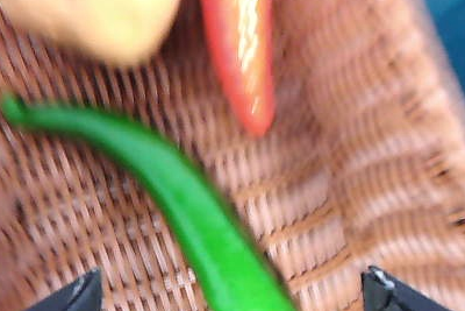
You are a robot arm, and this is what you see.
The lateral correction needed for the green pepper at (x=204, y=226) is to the left.
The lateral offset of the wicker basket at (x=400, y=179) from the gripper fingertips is 6.4 cm right.
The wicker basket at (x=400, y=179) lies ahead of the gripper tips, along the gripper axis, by 7.4 cm.
